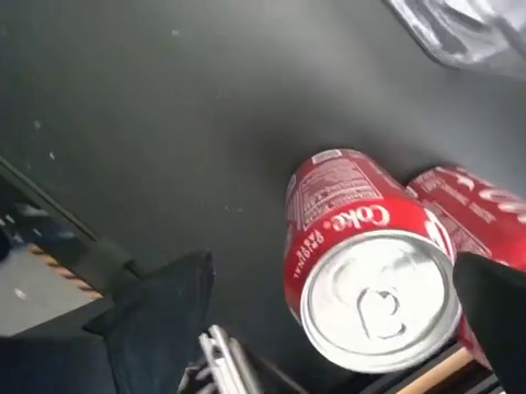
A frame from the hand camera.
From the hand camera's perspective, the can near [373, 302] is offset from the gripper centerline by two centimetres down.
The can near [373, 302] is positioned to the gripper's right.
